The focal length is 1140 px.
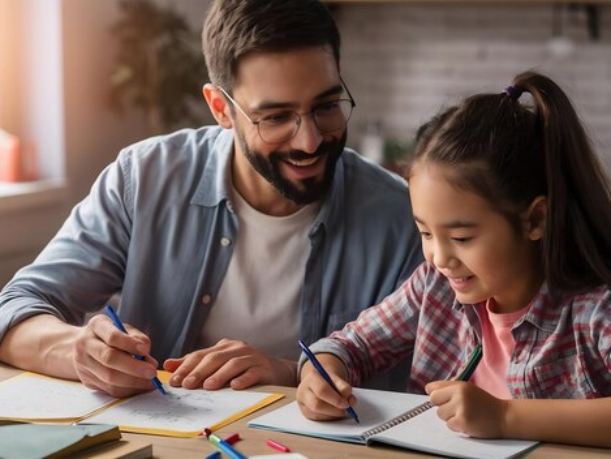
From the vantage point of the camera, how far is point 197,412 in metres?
1.60

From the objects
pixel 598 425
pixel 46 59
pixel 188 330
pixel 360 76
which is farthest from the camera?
pixel 360 76

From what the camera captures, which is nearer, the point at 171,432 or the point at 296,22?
the point at 171,432

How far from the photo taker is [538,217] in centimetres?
167

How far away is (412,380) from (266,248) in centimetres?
44

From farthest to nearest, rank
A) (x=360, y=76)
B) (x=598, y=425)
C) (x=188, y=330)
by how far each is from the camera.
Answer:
(x=360, y=76), (x=188, y=330), (x=598, y=425)

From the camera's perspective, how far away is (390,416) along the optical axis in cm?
155

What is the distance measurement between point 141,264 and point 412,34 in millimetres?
2543

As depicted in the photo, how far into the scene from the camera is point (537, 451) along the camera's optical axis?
1412 mm

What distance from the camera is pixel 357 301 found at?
2160mm

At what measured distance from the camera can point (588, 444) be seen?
4.68 feet

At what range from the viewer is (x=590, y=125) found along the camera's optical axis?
14.1 feet

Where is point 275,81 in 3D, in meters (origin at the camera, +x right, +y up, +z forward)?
(-0.05, 0.26, 2.03)

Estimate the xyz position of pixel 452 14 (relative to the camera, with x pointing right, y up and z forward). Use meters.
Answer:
(0.57, 0.83, 4.39)

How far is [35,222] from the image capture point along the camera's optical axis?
369 centimetres

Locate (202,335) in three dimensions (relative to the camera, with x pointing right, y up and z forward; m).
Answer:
(-0.20, -0.20, 2.16)

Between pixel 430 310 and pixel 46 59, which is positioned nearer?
pixel 430 310

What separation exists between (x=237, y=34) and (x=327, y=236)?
0.42m

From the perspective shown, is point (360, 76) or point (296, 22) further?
point (360, 76)

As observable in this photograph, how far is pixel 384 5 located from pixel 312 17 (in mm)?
2472

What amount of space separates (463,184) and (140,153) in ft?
2.68

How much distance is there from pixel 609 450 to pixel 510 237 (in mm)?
361

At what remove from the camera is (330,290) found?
2.15m
